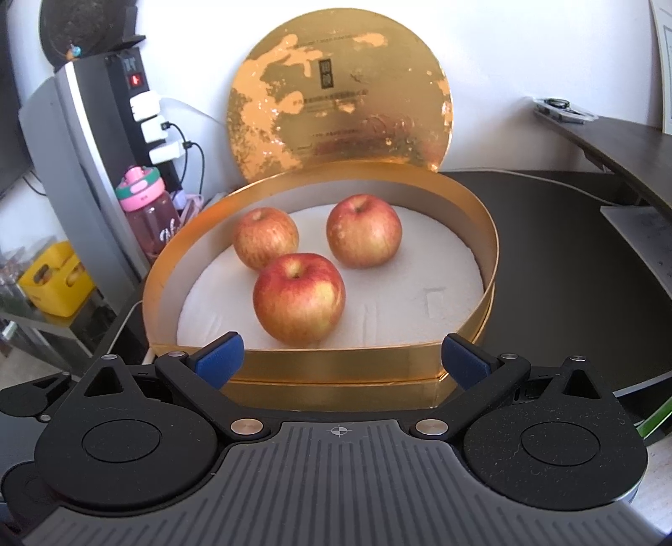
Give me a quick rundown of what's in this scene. Three red-yellow apples sit on a white liner inside a round gold box, with a worn gold disc propped up behind it. The box is on a dark surface, with a pink-topped bottle, white plugs and a yellow container off to the left. The black and grey gripper with blue pads is at the bottom of the view.
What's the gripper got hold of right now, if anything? It isn't gripping anything; there's nothing clamped between the blue pads.
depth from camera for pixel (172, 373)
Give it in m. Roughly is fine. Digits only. 0.07
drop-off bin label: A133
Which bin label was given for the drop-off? The drop-off bin label is A133.
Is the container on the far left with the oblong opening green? No, it's yellow.
